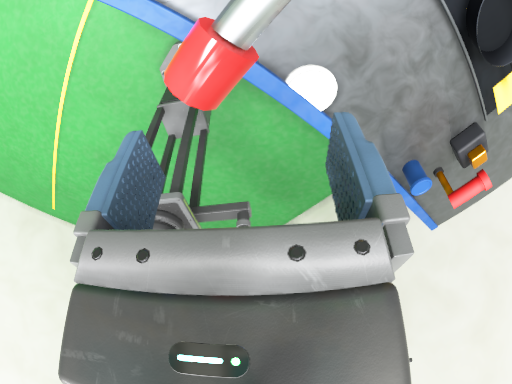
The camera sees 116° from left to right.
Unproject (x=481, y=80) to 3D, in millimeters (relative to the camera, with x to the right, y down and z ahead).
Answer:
(497, -246, 357)

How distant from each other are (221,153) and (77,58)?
1114 millimetres

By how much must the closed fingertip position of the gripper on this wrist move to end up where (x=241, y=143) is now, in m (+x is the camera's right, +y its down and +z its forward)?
(-0.085, -0.292, 1.488)

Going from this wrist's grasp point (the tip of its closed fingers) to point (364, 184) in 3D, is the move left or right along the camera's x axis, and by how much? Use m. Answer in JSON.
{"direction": "right", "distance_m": 0.048}

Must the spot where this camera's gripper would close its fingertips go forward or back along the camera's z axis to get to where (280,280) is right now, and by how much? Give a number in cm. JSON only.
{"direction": "back", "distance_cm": 7.0}

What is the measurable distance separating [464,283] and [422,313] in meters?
0.307

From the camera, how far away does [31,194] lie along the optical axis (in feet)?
6.143

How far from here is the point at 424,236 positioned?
132.1 cm

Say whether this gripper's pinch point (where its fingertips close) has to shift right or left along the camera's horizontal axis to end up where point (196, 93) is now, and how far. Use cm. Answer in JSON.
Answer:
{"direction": "left", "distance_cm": 3.1}

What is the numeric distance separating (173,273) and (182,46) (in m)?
0.151

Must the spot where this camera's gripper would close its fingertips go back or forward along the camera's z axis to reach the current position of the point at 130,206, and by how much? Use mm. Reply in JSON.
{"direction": "back", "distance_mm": 25}

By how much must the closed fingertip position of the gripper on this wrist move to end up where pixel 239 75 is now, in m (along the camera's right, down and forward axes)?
(-0.002, -0.056, 0.030)

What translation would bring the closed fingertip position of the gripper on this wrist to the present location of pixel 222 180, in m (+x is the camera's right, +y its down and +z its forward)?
(-0.245, -0.064, 1.768)

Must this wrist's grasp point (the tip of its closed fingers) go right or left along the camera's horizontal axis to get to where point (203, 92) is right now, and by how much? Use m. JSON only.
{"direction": "left", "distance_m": 0.026}

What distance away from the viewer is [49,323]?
1.630m

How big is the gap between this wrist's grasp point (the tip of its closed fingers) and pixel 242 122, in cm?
141.3

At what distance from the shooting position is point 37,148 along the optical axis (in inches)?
56.90

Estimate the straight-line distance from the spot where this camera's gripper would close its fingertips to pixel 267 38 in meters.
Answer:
0.302

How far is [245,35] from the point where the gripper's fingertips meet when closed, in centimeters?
7.6

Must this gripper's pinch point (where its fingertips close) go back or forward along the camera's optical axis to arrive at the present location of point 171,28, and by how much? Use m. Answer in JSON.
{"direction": "forward", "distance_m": 0.170}
